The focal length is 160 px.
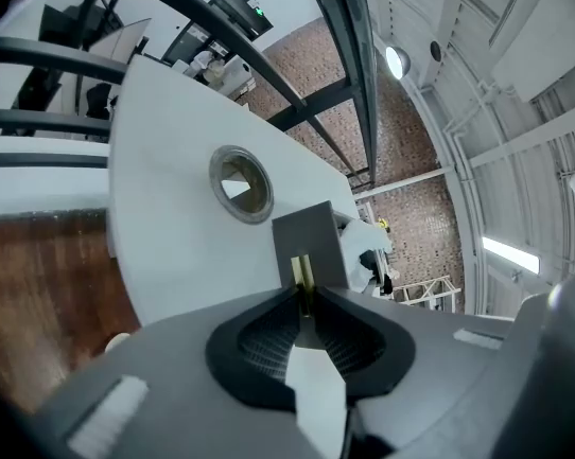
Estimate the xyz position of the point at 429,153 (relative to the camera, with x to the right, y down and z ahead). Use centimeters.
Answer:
(274.1, -144.0, 219.9)

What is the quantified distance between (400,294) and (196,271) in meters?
4.035

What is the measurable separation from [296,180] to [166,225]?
0.203 m

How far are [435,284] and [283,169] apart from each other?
4.039 m

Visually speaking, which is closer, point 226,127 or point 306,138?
point 226,127

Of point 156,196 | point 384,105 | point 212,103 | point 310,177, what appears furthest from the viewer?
point 384,105

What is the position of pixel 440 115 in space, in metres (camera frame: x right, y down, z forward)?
(3.074, -2.269, 1.883)

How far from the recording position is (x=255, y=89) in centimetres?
383.5

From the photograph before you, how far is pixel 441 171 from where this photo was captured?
2047 mm

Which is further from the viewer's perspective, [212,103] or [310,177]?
[310,177]

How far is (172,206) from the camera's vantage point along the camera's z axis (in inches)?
4.02

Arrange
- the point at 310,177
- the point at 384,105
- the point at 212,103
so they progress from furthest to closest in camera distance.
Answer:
the point at 384,105 > the point at 310,177 > the point at 212,103

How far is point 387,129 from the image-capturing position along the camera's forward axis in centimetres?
249.9

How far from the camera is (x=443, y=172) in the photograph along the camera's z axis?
203.2 centimetres

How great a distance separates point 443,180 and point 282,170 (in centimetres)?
364.3

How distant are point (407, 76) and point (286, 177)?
4.224m

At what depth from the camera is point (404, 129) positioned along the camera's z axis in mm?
2329

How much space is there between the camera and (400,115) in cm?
228.9

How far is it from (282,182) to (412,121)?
12.450 ft

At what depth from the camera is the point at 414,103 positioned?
2.046 metres

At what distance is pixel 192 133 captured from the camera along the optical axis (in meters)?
0.120

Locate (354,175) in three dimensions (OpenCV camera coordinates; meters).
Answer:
(0.745, -0.597, 1.615)

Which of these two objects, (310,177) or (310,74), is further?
(310,74)
